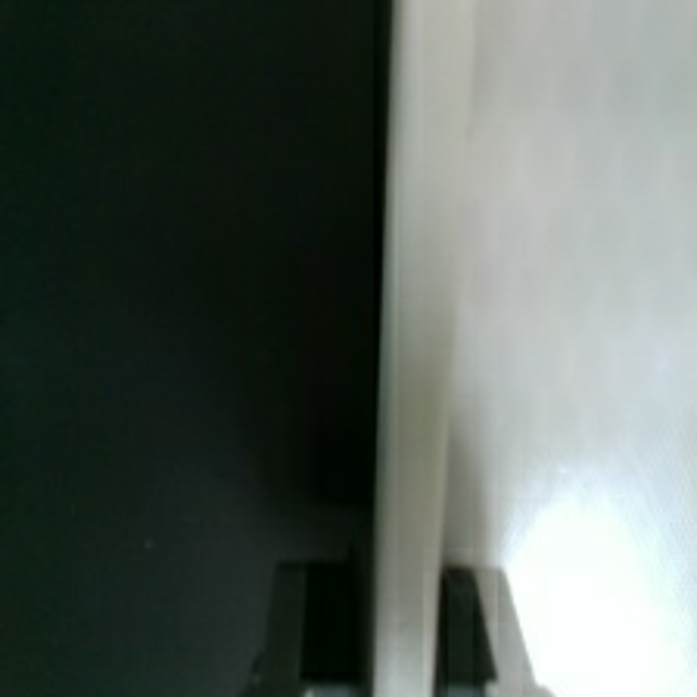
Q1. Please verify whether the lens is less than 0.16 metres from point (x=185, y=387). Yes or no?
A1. yes

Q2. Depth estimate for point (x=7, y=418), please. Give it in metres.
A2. about 0.089 metres

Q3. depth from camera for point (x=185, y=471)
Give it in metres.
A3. about 0.089 metres

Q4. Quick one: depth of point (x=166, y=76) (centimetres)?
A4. about 7.6 centimetres

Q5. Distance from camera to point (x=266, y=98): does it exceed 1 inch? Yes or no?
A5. yes

